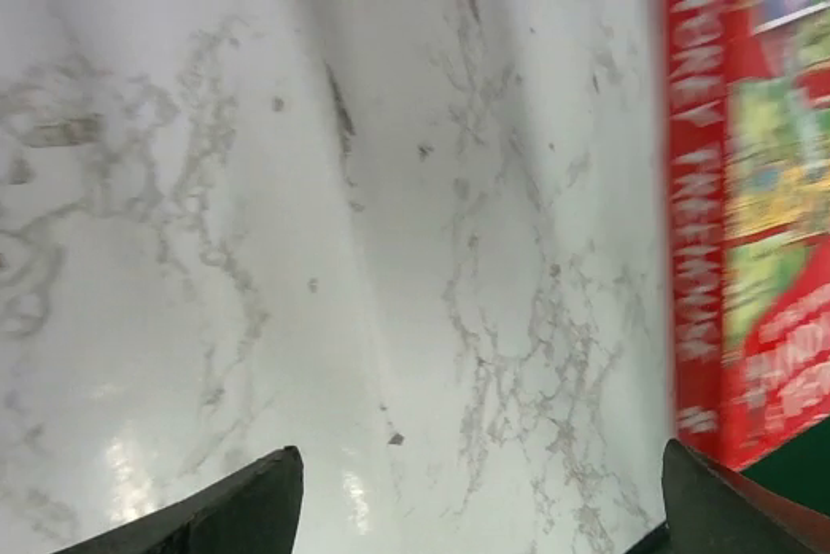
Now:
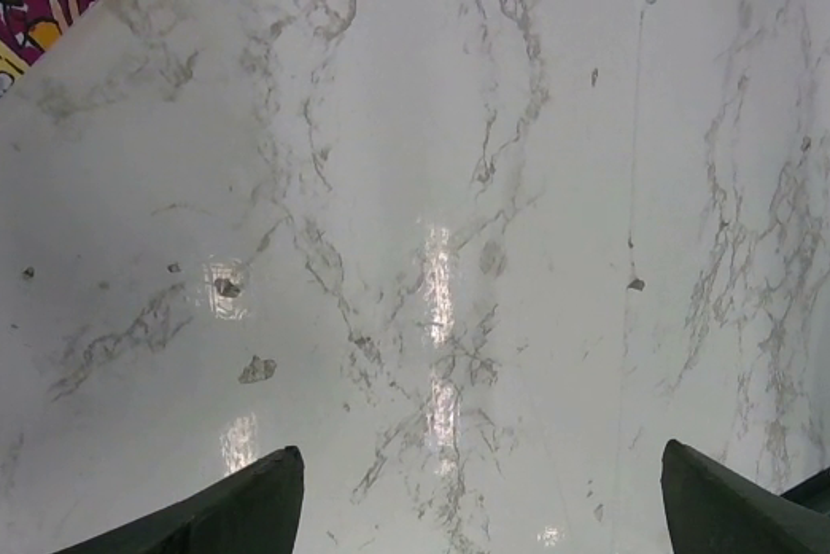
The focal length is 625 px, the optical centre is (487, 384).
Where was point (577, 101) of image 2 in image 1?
[299, 309]
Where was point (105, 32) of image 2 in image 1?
out of view
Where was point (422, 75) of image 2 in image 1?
[129, 338]
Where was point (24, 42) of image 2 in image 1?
out of view
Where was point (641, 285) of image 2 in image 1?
[401, 439]
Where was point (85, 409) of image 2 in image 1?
out of view
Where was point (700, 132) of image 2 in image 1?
[437, 295]
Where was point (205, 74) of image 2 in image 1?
out of view
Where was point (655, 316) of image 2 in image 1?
[425, 458]
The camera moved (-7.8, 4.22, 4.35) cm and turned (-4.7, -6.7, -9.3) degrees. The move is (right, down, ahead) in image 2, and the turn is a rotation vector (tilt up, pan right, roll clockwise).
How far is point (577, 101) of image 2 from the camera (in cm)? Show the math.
Same point in image 1: (299, 309)
Lens distortion: small
With the camera's turn undone = (299, 309) rotated by (4.7, 6.7, 9.3) degrees = (392, 236)
Disparity in x = 392 - 577 = -185 px
Pixels from centre = 392 - 487 = -95 px
Depth = (focal length * move right - pixels from centre * move ahead) / disparity = (625 * (-7.8) - (-95) * 4.35) / (-185) = (-4875 - (-413.25)) / (-185) = -4461.75 / (-185) = 24.1 cm
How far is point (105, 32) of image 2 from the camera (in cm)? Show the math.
Same point in image 1: out of view, so can't triangulate
Estimated depth ≈ 14.2 cm
